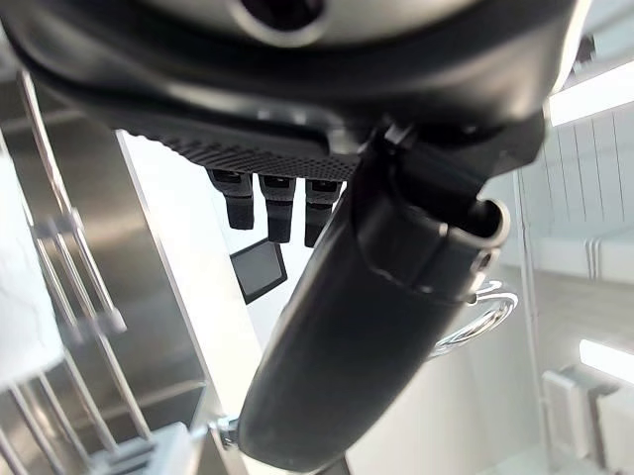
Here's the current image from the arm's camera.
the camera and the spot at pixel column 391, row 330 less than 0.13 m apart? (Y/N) Y
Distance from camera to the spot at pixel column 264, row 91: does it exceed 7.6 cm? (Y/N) N
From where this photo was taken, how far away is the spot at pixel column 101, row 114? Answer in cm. About 5.1 cm from the camera.
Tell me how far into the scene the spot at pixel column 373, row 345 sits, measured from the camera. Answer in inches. Roughly 2.6 in from the viewpoint.
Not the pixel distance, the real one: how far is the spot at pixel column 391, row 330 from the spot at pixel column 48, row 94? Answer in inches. My estimate is 18.6 in.
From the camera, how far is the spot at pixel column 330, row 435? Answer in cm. It's 8.4 cm away.
